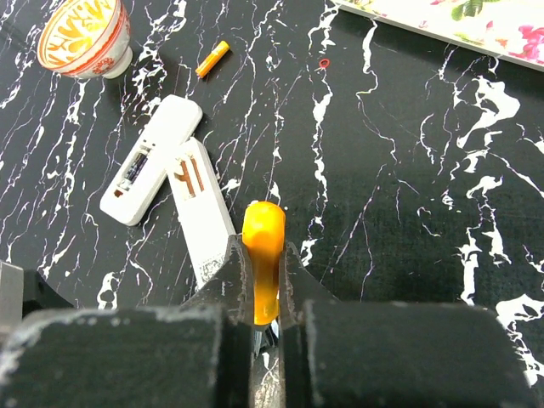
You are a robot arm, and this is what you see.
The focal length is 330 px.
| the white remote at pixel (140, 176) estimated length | 13 centimeters |
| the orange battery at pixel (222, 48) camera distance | 34 centimeters |
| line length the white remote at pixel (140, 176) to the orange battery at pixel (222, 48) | 15 centimeters |
